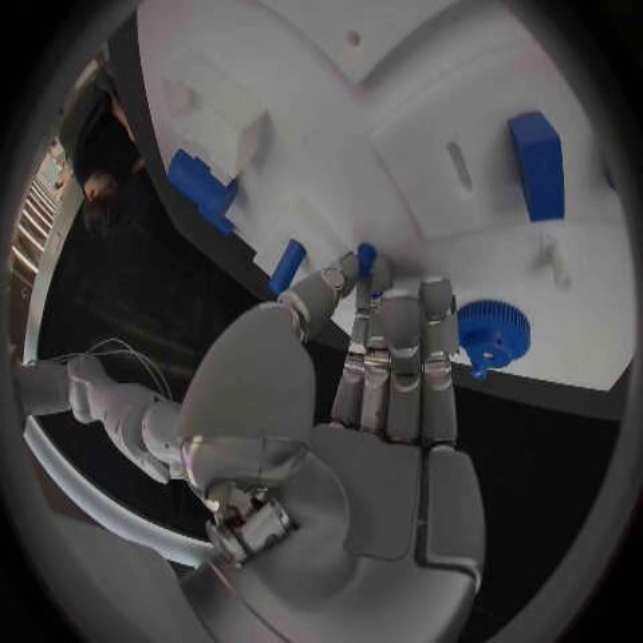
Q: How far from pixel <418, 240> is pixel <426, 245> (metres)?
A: I'd say 0.005 metres.
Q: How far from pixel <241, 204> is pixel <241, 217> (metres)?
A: I'd say 0.021 metres.
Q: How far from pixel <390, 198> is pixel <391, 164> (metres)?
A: I'd say 0.019 metres.
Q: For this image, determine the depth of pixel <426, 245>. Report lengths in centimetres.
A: Roughly 8.8 centimetres.
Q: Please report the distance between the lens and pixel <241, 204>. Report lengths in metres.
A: 0.148 metres, roughly.
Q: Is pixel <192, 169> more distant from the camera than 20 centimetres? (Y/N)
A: N
